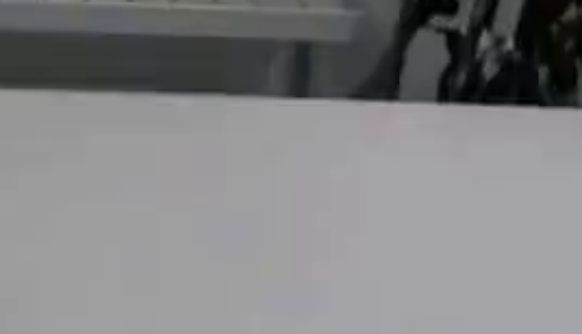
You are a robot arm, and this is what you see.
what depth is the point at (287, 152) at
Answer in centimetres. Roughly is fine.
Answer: 42 cm
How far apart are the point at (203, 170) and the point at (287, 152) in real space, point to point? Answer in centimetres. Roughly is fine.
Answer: 6 cm
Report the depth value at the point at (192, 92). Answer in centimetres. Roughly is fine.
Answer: 131 cm
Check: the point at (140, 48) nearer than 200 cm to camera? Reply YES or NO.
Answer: YES
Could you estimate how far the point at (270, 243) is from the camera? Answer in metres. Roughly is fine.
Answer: 0.34 m
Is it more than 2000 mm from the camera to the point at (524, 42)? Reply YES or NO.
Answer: NO
